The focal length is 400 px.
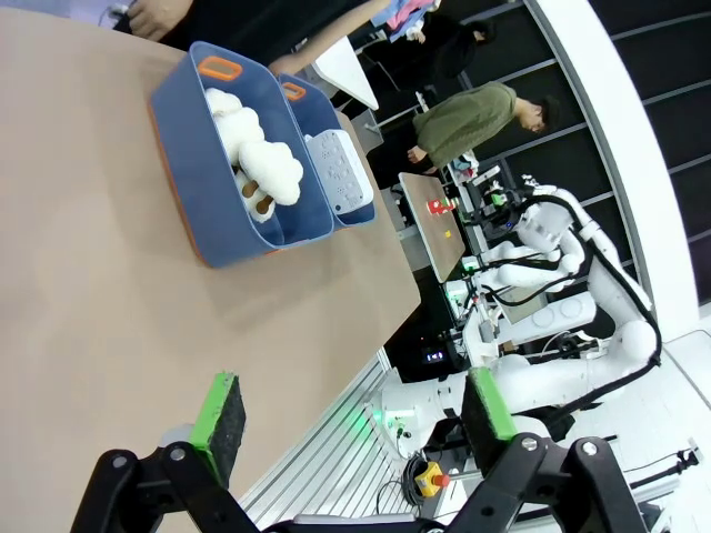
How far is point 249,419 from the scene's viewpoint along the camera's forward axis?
43.5 centimetres

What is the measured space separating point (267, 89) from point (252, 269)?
0.28 meters

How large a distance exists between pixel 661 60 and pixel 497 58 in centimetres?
196.8

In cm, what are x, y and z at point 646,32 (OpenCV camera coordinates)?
(320.8, -264.5, 299.7)

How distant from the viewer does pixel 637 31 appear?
3.04m

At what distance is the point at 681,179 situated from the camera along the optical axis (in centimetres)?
324.7

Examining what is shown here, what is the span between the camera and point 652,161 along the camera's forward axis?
3.37m

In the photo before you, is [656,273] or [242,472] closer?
[242,472]

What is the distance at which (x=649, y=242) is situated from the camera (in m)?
3.56

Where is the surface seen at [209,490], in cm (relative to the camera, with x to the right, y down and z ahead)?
(-3.7, 5.5, 8.7)

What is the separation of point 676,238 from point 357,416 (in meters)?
4.35

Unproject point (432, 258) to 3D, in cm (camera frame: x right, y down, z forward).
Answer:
(39.0, -7.3, 198.5)

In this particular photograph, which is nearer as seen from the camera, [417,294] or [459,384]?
[459,384]

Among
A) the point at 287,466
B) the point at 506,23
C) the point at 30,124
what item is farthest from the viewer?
the point at 506,23

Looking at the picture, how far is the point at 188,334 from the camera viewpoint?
1.318ft

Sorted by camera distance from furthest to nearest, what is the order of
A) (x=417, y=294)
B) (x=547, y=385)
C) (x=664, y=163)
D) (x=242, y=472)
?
(x=664, y=163) > (x=417, y=294) > (x=547, y=385) > (x=242, y=472)

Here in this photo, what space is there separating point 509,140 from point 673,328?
290.9cm

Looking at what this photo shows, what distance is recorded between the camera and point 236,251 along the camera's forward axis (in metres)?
0.43

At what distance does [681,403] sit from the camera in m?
2.52

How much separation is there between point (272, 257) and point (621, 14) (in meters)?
4.86

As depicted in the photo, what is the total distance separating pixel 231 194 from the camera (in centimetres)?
40.2

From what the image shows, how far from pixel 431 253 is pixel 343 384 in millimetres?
1432

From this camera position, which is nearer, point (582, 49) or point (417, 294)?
point (417, 294)
